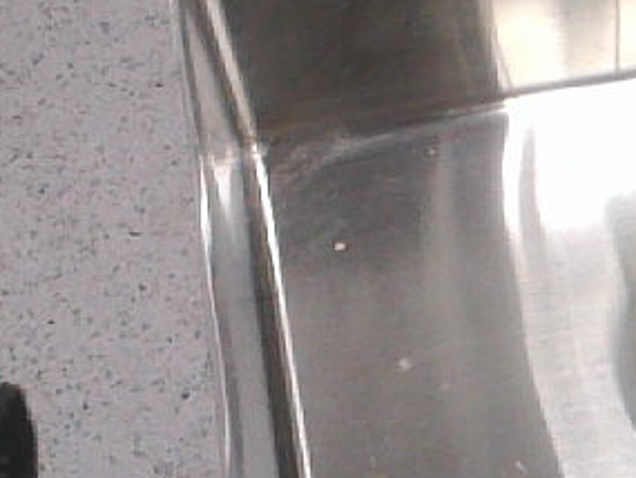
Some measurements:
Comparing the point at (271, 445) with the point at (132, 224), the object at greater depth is the point at (271, 445).
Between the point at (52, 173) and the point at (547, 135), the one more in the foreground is the point at (52, 173).
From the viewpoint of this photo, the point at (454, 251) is 552mm away.
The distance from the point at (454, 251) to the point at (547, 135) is 87mm.
